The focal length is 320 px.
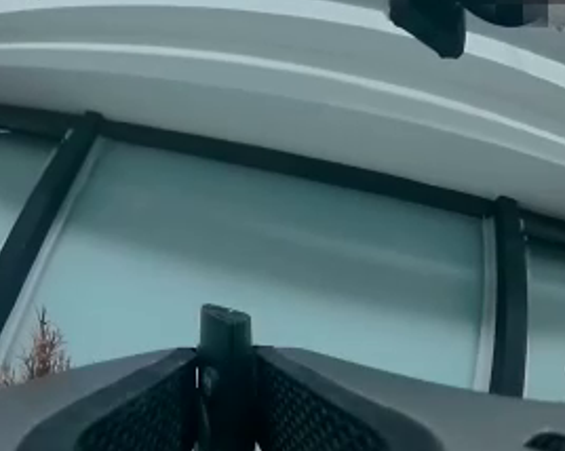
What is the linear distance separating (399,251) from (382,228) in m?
0.099

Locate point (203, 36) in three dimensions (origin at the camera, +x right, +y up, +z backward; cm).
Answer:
(-26.2, 66.2, -97.3)

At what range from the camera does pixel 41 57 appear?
0.926 metres

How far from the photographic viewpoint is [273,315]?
3.292 ft

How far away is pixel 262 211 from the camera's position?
3.693ft

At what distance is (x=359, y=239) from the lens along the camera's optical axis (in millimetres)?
1113

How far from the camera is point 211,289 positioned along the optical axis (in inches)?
40.00

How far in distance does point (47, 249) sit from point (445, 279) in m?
1.437

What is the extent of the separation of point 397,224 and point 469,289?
1.118 feet

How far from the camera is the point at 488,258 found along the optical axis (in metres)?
1.097

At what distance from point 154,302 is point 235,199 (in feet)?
1.493

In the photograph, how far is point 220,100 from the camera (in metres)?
0.959

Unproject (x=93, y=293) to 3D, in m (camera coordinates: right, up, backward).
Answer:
(-0.636, -0.251, -0.972)

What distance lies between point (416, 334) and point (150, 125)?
4.014 ft

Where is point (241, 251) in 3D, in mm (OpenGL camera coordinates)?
(-136, -90, -1068)

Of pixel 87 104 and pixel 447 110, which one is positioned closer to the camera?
pixel 447 110

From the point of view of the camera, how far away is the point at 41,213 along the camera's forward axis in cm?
95.5

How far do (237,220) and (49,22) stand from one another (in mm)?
1152

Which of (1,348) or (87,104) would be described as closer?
(1,348)

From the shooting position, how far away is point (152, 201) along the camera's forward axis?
1110mm

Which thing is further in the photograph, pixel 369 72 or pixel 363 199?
pixel 363 199
